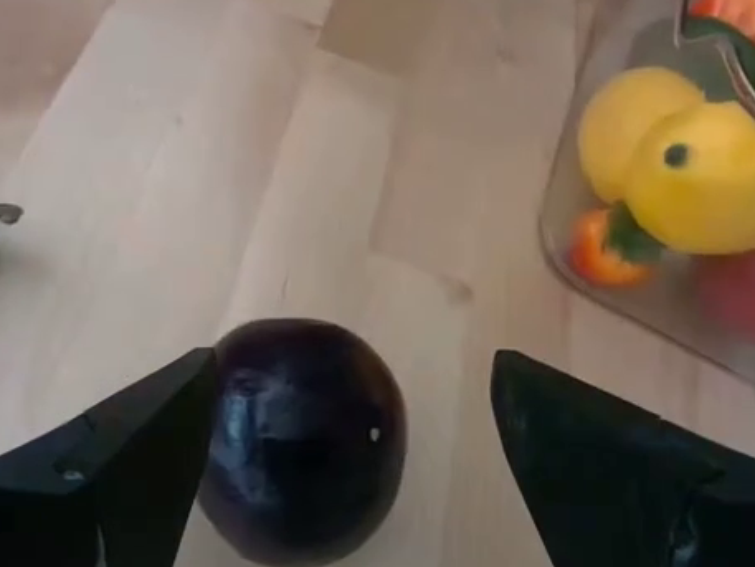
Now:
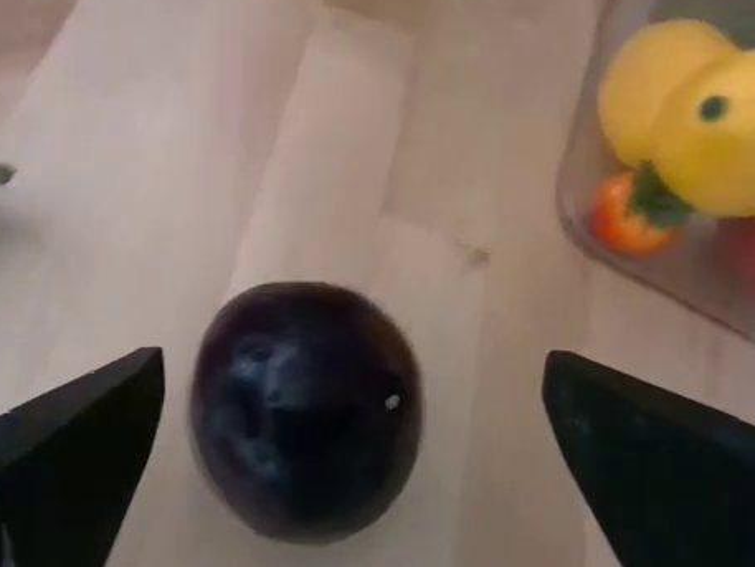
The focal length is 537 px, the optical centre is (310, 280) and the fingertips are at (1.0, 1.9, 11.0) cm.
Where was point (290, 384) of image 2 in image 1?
[279, 417]
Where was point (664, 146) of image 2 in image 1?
[636, 187]
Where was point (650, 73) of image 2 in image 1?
[624, 117]
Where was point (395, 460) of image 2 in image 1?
[378, 489]
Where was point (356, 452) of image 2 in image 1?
[340, 483]
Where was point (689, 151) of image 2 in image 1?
[658, 193]
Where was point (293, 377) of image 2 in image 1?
[282, 410]
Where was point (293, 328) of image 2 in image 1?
[282, 364]
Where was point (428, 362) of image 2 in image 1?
[412, 394]
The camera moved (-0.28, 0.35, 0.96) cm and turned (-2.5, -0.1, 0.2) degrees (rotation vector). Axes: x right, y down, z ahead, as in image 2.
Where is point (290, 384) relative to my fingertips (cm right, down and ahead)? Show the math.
Match in image 1: (279, 417)
Lens distortion: small, but the point shifts too little to triangulate reliably
Estimated depth ≈ 12.0 cm
Right of the camera = (x - centre x) * depth / focal length = (290 - 310) * 12.0 / 537 = -0.4 cm
Down from the camera = (y - centre y) * depth / focal length = (384 - 280) * 12.0 / 537 = 2.3 cm
From the fingertips = (right, down, depth) - fingertips = (-0.4, 2.3, 12.0) - (1.0, 1.9, 11.0) = (-1.4, 0.4, 1.0) cm
Is that point where the fingertips would close? maybe
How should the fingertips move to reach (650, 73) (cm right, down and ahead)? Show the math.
Match in image 1: (624, 117)
Lens distortion: small
Corrected for the turn = (624, 117) rotated by (2.5, 0.1, -0.2) degrees = (629, 90)
Disparity in x = 629 - 650 = -21 px
Pixels from centre = 629 - 310 = 319 px
Depth = (focal length * move right - pixels from centre * move ahead) / disparity = (537 * (-0.28) - 319 * 0.96) / (-21) = (-150.36 - 306.24) / (-21) = -456.6 / (-21) = 21.7 cm
Right of the camera ≈ 13.9 cm
Down from the camera ≈ -8.5 cm
From the fingertips = (right, down, depth) - fingertips = (13.9, -8.5, 21.7) - (1.0, 1.9, 11.0) = (12.9, -10.4, 10.7) cm
Is that point where the fingertips would close? no
